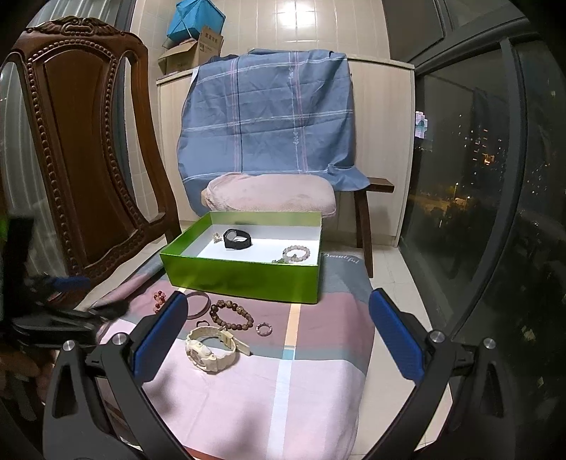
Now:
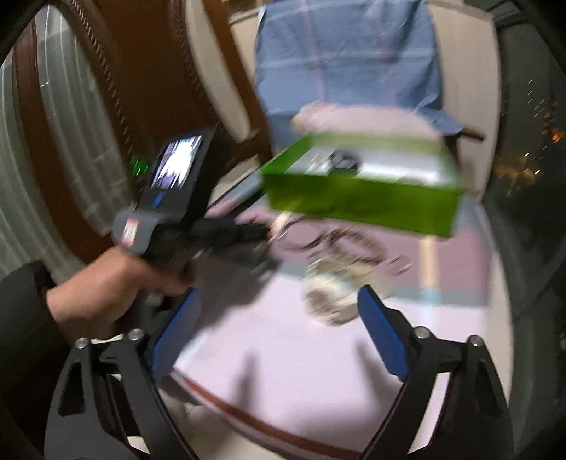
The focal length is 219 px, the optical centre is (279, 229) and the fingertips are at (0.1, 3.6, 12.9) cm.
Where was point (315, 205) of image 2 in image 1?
[204, 282]
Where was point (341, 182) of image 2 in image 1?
[225, 263]
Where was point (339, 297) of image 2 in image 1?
[207, 355]
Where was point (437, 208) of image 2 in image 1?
[303, 282]
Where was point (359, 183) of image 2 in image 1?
[239, 264]
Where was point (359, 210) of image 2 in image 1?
[239, 284]
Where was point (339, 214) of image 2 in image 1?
[224, 288]
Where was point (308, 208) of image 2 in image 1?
[199, 284]
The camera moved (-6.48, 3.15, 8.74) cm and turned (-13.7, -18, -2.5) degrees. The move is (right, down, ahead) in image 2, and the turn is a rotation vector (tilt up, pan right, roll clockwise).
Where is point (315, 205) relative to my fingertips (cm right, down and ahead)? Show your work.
Same point in image 1: (204, 282)
Lens distortion: too large to triangulate
Estimated depth ≈ 29.3 cm
Right of the camera = (x - centre x) · depth / focal length = (315 - 279) · 29.3 / 219 = 4.8 cm
Down from the camera = (y - centre y) · depth / focal length = (205 - 229) · 29.3 / 219 = -3.2 cm
Offset = (right, down, depth) - fingertips = (4.8, -3.2, 29.3) - (0.1, 3.6, 12.9) = (4.7, -6.8, 16.4) cm
Between the fingers? no
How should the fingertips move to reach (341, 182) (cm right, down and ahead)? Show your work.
Same point in image 1: (225, 263)
Lens distortion: too large to triangulate
Estimated depth ≈ 25.1 cm
Right of the camera ≈ 7.4 cm
Down from the camera ≈ -5.7 cm
Offset = (right, down, depth) - fingertips = (7.4, -5.7, 25.1) - (0.1, 3.6, 12.9) = (7.3, -9.3, 12.2) cm
Between the fingers? no
